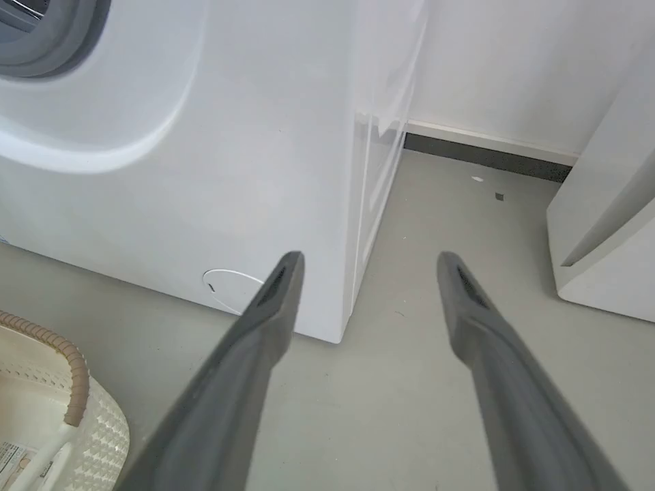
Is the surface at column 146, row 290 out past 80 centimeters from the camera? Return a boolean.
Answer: false
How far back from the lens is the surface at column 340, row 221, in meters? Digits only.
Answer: 0.256
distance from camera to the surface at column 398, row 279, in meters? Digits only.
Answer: 0.532
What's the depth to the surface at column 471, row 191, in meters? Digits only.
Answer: 0.677
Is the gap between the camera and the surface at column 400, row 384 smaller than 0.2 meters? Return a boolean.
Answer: false
